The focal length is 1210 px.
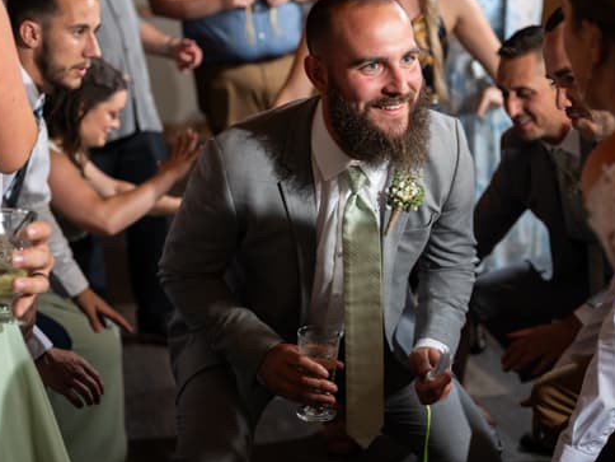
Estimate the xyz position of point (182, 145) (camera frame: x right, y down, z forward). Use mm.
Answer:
(-365, -249, 3563)

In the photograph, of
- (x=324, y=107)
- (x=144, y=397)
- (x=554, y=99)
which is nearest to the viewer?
(x=324, y=107)

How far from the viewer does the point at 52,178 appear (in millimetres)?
3732

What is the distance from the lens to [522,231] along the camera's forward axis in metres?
4.71

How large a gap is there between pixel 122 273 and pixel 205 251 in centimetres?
373

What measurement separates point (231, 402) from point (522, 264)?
1426 mm

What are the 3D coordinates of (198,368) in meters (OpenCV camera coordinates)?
(-0.25, 0.31, 2.80)

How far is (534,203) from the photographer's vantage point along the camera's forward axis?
3.60 meters

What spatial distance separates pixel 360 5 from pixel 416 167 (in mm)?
390

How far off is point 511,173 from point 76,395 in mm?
1539

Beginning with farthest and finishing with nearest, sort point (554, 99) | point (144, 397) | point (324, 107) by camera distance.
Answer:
point (144, 397)
point (554, 99)
point (324, 107)

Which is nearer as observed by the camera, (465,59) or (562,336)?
(562,336)

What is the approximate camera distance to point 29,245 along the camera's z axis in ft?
6.76

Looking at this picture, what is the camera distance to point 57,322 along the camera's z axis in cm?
350

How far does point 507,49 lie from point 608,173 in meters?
1.90

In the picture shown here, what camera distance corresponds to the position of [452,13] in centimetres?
429

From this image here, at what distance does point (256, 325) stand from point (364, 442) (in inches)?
14.3

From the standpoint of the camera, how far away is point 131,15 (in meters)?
5.00

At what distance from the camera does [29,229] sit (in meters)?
2.06

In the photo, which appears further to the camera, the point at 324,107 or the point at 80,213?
the point at 80,213

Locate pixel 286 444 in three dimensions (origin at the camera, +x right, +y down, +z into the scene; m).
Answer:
(-0.06, 0.66, 3.76)

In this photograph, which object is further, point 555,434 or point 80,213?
point 80,213

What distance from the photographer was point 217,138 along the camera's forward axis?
276 cm
